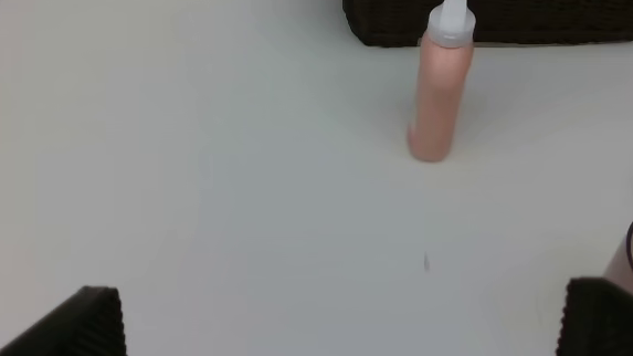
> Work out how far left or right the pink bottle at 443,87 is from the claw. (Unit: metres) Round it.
Just about 0.07 m to the right.
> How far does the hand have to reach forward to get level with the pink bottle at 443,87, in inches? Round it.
11 in along the approach axis.
